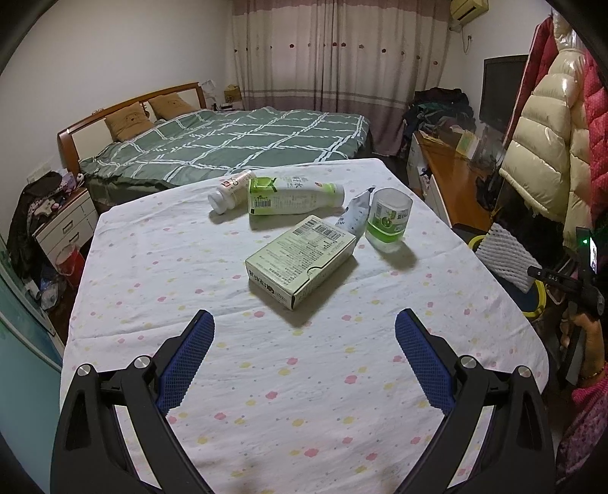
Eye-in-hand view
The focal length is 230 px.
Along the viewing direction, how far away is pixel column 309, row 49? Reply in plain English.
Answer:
I'd say 2150 millimeters.
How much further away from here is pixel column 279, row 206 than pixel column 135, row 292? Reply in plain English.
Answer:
My estimate is 100 millimeters.
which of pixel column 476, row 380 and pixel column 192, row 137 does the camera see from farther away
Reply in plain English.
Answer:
Pixel column 192, row 137 is deeper.
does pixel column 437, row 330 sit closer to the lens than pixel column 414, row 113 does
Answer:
yes
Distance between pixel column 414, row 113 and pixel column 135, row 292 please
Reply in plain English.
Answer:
It's about 2498 millimeters.
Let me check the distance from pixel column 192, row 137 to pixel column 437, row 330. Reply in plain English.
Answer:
1852 millimeters
